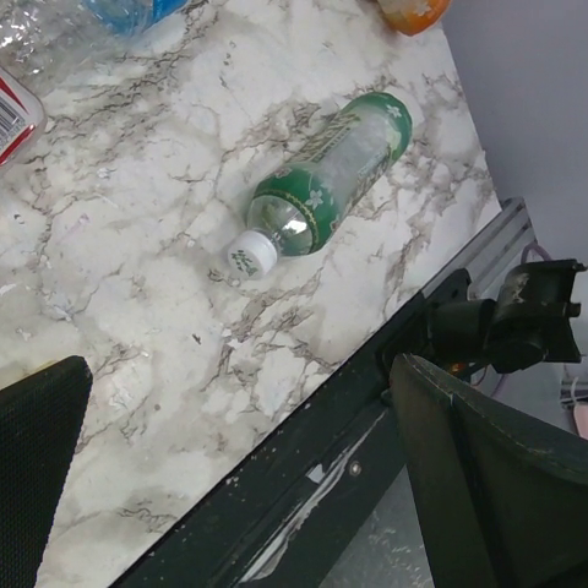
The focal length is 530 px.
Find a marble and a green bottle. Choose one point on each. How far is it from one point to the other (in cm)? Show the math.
Marble: at (96, 281), depth ≈ 31.7 cm
Green bottle: at (308, 195), depth ≈ 35.9 cm
Offset in the image plane ≈ 14.3 cm
Depth offset = 35.9 - 31.7 = 4.2 cm
Straight-line distance = √(offset in the image plane² + depth offset²) = √(14.3² + 4.2²) = 14.9 cm
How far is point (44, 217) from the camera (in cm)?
30.0
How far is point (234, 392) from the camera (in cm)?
37.7
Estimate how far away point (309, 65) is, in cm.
47.0
